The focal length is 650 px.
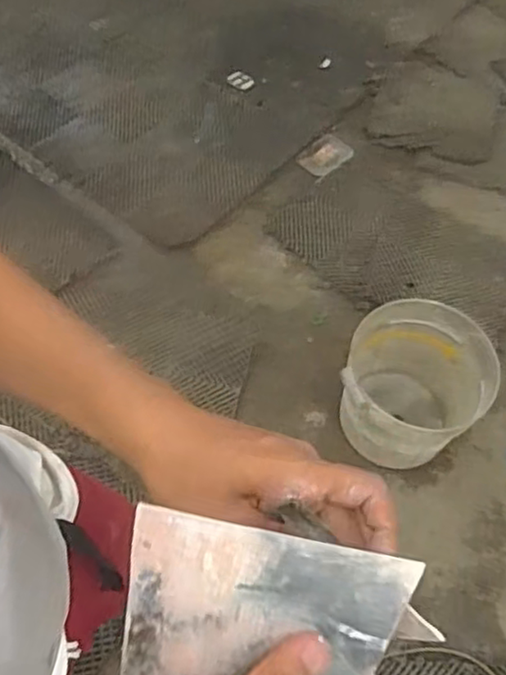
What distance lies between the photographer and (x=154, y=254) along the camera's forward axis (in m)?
1.913

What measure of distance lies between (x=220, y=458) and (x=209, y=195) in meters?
1.720

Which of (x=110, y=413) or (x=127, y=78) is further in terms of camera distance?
(x=127, y=78)

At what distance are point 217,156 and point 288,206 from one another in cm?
31.5

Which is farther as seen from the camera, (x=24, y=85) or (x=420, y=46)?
(x=420, y=46)

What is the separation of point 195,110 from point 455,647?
65.97 inches

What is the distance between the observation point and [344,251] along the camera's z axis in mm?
1837

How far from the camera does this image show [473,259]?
1.802 meters

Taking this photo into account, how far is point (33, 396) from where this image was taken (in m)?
0.396

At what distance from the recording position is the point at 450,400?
5.434ft

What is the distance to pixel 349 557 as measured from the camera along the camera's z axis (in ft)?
1.056

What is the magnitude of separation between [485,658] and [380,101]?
66.59 inches

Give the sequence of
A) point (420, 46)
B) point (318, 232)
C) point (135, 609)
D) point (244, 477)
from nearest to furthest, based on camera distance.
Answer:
point (135, 609)
point (244, 477)
point (318, 232)
point (420, 46)

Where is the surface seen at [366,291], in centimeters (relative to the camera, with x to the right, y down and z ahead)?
(31.4, -12.9, 179.4)

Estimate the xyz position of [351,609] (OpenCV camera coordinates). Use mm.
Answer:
(49, 135, 324)

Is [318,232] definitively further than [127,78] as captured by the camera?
No

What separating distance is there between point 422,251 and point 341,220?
0.248 meters

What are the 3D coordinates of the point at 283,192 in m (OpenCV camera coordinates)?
(0.093, -0.441, 1.963)

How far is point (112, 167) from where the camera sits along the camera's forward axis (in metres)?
2.036

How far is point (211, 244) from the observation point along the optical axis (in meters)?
1.911

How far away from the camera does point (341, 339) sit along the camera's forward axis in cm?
175.3

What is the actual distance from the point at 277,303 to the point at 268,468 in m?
1.479

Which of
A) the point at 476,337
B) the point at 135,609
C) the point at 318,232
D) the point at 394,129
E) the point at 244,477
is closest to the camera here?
the point at 135,609
